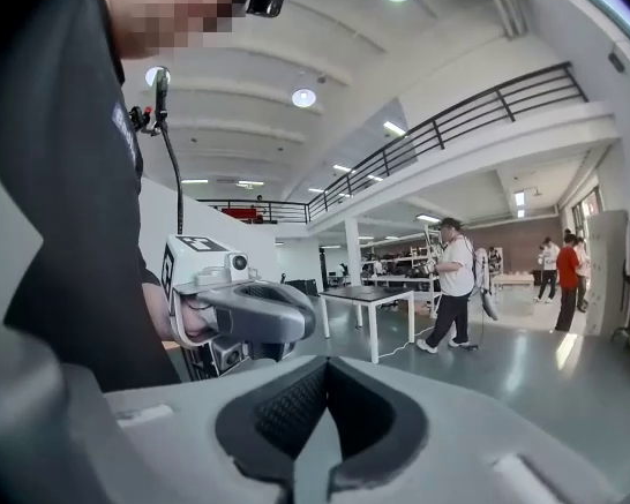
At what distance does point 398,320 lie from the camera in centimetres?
237.8

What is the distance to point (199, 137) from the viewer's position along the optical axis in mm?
4065

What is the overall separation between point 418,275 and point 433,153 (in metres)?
1.90

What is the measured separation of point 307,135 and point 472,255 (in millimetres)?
5542

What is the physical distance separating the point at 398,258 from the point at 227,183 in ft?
22.90

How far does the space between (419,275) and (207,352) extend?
9.649 feet

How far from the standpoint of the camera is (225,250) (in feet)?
0.71

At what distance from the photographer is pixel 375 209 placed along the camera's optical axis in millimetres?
3189

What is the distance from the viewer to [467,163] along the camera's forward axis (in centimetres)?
158.1

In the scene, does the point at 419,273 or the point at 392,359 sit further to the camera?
the point at 419,273

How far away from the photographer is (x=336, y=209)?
4.04 metres

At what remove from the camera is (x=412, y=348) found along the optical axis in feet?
4.76

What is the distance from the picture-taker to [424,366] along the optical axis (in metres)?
1.12

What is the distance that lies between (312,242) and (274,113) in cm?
426.9

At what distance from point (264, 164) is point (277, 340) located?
7.16m

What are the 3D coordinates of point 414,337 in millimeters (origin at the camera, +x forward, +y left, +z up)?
(1700, -1165, -989)

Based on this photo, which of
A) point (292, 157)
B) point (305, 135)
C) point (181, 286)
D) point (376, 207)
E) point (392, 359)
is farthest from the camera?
point (292, 157)

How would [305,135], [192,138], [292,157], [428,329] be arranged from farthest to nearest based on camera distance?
[292,157]
[305,135]
[192,138]
[428,329]

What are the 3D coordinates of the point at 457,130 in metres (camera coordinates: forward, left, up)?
(1.727, -1.912, 1.745)

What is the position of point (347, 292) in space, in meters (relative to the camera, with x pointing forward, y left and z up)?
(1.966, -0.382, -0.471)

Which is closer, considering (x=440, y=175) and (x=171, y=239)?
(x=171, y=239)

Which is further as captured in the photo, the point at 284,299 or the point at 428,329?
the point at 428,329

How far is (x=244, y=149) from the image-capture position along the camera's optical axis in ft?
16.77
